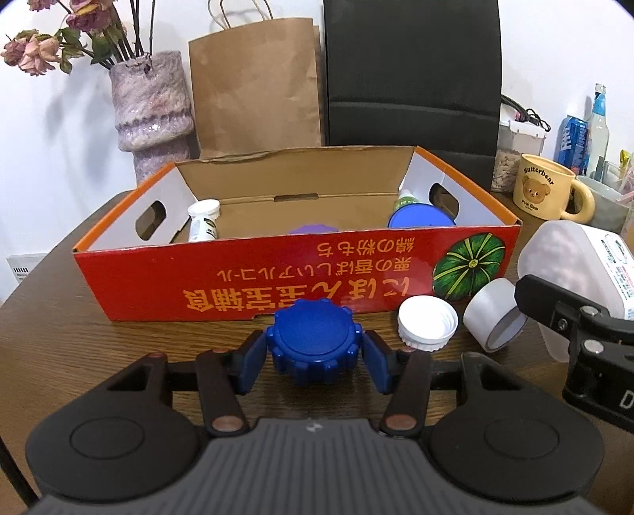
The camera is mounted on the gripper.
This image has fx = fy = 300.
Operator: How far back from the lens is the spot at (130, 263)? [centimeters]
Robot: Roughly 17.1 cm from the viewpoint.
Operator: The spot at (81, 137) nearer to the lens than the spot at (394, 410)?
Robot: nope
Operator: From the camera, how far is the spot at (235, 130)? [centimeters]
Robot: That's 41.9 cm.
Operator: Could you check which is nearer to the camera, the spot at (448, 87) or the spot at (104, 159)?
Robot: Looks like the spot at (448, 87).
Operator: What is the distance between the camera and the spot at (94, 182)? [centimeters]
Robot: Somewhere near 53.0 cm.
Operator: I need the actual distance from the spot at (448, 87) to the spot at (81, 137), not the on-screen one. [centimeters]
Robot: Looks like 72.9 cm.
